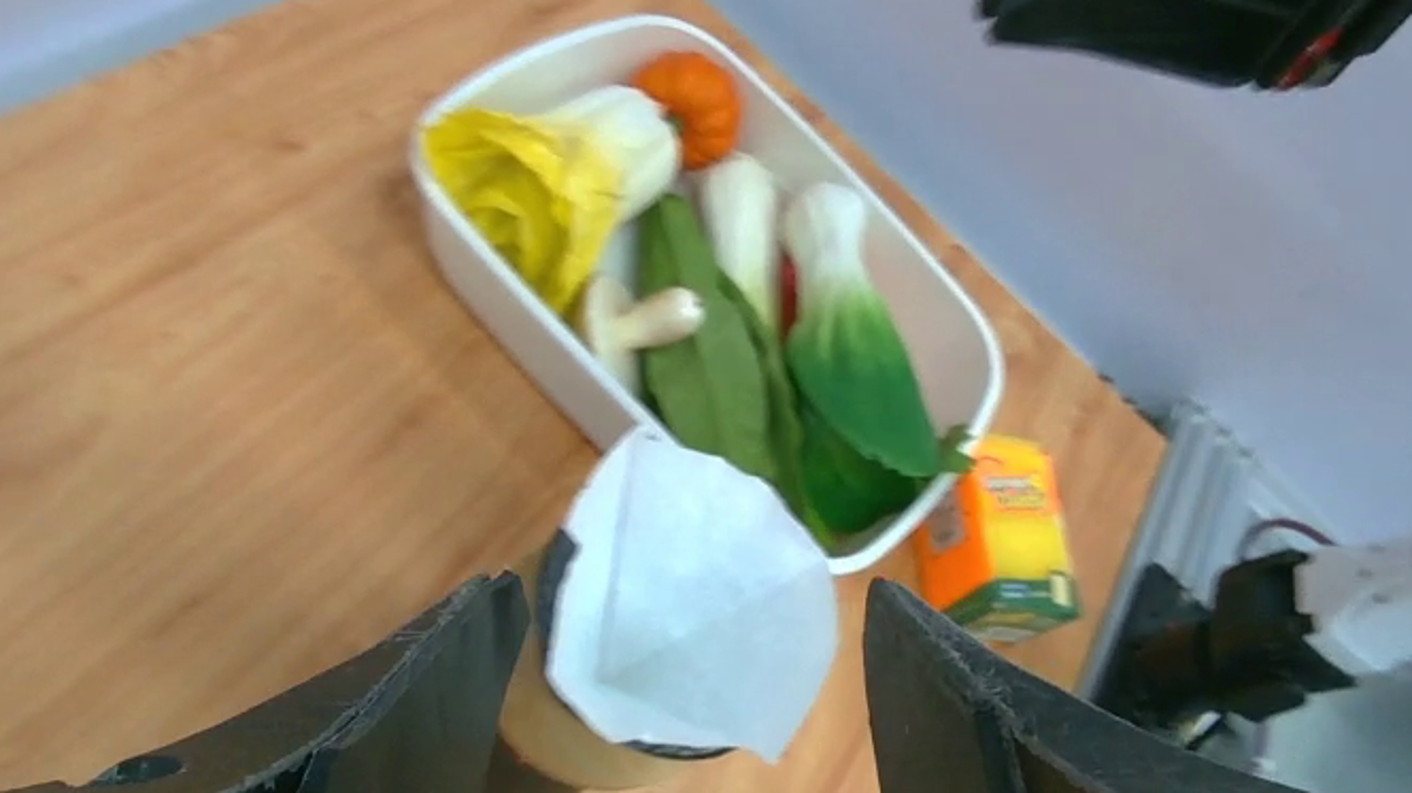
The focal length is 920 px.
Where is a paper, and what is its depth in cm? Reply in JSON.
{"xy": [696, 604], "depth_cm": 29.5}
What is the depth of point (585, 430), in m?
0.541
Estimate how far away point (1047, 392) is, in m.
0.765
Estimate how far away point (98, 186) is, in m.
0.484
